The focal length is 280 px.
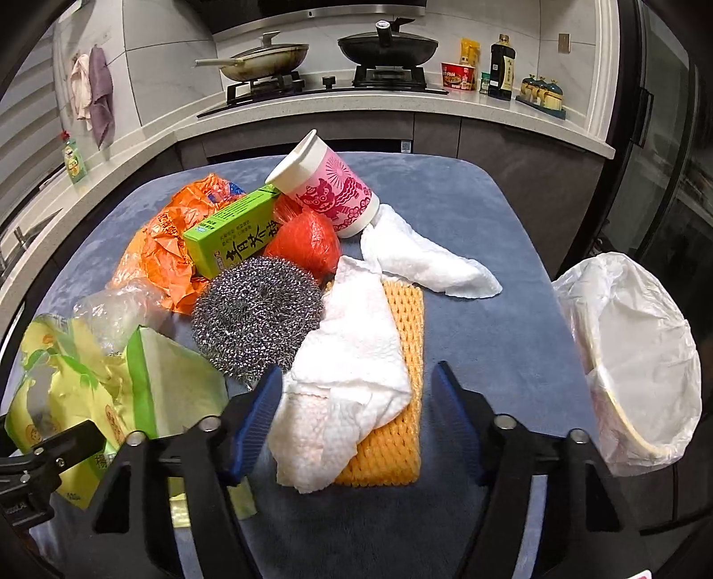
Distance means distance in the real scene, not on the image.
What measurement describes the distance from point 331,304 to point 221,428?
0.346 ft

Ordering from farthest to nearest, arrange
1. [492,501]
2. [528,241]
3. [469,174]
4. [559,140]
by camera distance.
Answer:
1. [559,140]
2. [469,174]
3. [528,241]
4. [492,501]

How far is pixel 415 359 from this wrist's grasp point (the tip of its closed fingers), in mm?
43

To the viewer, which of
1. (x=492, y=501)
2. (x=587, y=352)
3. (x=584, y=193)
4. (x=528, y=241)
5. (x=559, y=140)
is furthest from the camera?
(x=584, y=193)

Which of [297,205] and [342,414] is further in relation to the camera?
[297,205]

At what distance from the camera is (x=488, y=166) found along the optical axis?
2.064ft

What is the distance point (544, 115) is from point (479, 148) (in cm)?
35.0

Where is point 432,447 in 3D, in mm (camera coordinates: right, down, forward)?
(40, 80, 131)

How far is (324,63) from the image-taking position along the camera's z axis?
840 millimetres

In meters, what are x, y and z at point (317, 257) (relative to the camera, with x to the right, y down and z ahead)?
(-0.027, -0.028, 0.180)

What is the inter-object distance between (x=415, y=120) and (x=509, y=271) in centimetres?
54.5

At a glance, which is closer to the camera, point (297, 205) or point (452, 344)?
point (452, 344)

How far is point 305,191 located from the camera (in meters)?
0.190

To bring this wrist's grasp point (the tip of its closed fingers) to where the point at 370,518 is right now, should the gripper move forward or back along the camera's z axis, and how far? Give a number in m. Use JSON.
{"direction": "back", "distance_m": 0.023}

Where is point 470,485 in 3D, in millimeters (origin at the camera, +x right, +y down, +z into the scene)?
(60, 99, 115)

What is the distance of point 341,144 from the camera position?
63.1cm

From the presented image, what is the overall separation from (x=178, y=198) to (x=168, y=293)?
11.7 cm

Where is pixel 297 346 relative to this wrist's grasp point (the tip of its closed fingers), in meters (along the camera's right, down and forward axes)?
(-0.034, -0.012, 0.015)

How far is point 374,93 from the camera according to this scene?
1.761 feet

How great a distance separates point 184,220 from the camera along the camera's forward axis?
0.223 meters

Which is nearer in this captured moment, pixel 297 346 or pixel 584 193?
pixel 297 346

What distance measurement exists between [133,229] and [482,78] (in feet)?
3.725

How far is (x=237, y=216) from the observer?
19.4cm

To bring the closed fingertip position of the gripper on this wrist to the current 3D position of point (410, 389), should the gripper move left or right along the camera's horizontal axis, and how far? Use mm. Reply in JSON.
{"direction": "right", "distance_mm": 23}

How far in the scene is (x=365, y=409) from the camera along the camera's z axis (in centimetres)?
11.8

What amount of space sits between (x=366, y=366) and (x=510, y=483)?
8.7 cm

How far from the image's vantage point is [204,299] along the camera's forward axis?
156 millimetres
